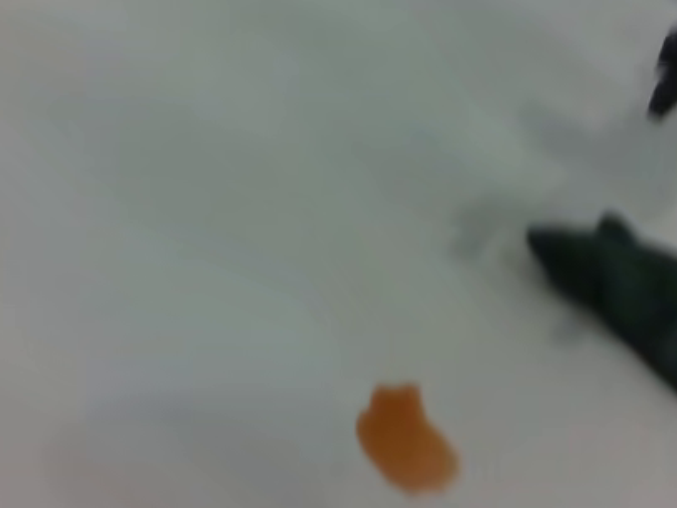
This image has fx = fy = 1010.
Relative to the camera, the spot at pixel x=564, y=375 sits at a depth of 46.7 centimeters.
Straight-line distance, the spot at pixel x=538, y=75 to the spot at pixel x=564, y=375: 27.6 centimeters.
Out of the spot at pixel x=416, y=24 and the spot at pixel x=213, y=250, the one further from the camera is the spot at pixel x=416, y=24.
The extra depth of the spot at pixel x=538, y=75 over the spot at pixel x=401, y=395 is 25.8 centimeters.
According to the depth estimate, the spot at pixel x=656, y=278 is 49.0 centimeters from the camera.
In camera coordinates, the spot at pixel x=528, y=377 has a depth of 45.8 centimeters.
